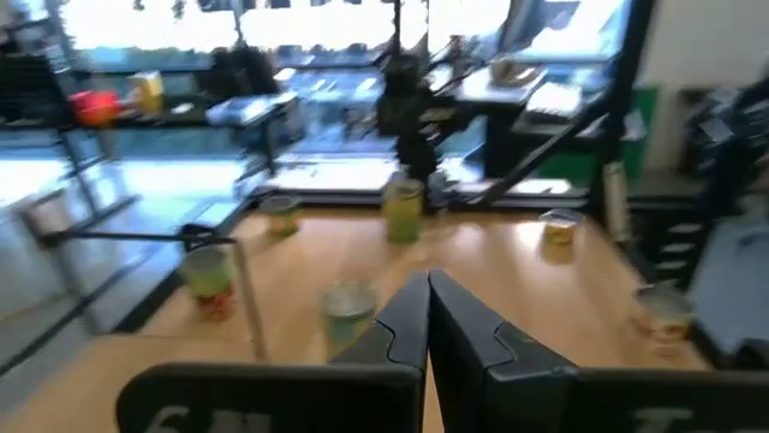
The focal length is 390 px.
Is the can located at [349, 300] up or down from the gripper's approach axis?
down
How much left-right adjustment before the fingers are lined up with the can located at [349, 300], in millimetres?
54 left
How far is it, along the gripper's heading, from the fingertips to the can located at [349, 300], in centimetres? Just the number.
27.6
